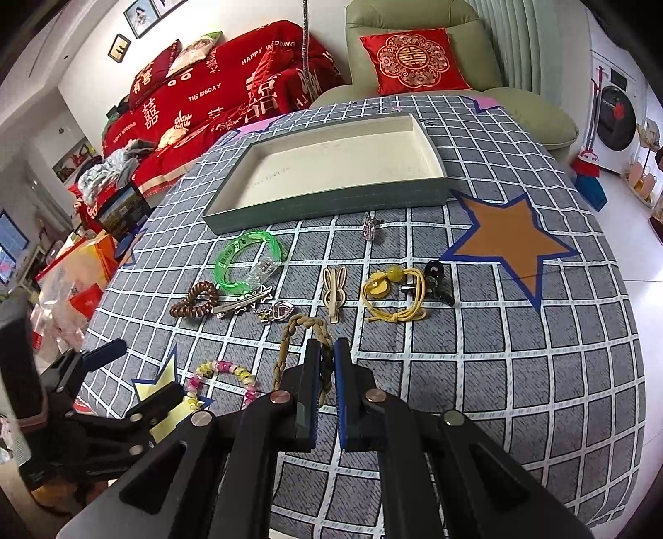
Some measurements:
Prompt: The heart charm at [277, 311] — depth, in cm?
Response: 21.5

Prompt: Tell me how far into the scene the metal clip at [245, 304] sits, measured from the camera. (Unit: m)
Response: 0.229

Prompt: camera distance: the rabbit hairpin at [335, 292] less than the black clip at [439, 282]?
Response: no

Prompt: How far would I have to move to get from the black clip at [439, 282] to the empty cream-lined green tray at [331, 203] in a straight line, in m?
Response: 0.136

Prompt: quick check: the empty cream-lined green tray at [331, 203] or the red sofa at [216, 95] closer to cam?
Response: empty cream-lined green tray

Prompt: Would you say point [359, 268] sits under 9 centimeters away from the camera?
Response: no

